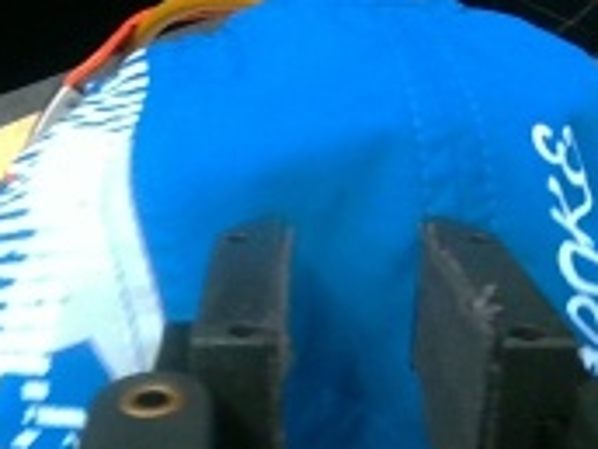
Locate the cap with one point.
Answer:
[359, 95]

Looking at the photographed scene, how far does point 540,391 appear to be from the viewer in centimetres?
7.6

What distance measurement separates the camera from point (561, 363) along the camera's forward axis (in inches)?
2.97

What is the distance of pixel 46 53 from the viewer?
1324 millimetres

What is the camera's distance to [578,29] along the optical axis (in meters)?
1.532

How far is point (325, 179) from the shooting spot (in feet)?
0.415

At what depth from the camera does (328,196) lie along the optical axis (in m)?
0.127
